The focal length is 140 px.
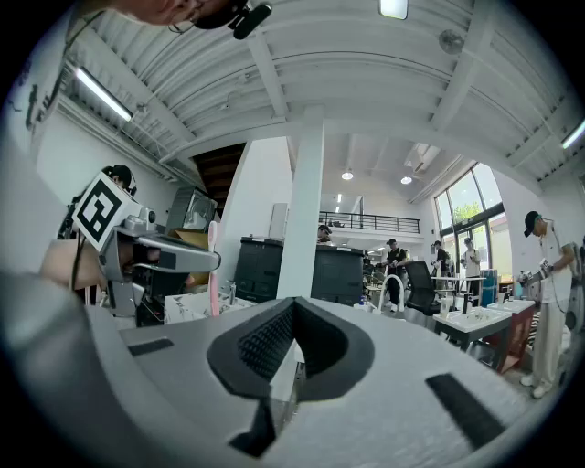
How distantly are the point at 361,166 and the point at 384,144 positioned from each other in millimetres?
1615

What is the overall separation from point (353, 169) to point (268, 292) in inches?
270.42

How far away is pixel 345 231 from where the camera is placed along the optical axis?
608.2cm

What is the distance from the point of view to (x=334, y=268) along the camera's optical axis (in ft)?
3.843

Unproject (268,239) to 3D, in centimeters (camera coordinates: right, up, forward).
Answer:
(-25.4, -8.5, 134.3)

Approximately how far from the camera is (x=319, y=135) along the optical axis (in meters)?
1.174

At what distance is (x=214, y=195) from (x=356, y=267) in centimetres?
313.8

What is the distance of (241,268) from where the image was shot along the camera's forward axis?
1338 mm

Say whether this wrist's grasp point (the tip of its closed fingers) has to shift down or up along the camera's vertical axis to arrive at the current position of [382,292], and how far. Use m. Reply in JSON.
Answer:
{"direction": "down", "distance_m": 0.339}

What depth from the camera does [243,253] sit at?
1.376m

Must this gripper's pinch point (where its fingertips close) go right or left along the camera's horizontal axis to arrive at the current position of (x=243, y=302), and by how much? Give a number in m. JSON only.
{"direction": "left", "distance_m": 0.369}

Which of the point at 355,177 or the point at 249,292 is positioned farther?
the point at 355,177

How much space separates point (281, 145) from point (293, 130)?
1456 millimetres

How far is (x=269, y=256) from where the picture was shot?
1314 millimetres

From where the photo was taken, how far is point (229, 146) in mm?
2100

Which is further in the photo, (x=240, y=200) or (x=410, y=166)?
(x=410, y=166)

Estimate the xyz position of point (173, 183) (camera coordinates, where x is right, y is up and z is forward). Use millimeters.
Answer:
(-3191, 1247, 2847)

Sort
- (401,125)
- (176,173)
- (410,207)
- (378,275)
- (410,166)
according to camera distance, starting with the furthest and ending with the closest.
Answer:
(410,207), (410,166), (378,275), (176,173), (401,125)

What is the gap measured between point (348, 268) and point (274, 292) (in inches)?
28.25

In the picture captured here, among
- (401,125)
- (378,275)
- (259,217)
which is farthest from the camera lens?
(378,275)

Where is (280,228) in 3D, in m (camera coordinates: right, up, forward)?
(-0.246, 0.042, 2.439)

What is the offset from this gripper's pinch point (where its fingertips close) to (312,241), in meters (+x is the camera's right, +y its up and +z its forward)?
(0.133, -0.026, 0.837)

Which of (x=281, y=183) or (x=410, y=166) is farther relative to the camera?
(x=410, y=166)

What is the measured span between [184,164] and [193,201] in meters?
1.255

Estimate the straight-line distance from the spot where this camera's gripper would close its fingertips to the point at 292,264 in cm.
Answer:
84.6

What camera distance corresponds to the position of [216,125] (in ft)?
5.352

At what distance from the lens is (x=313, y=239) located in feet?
3.107
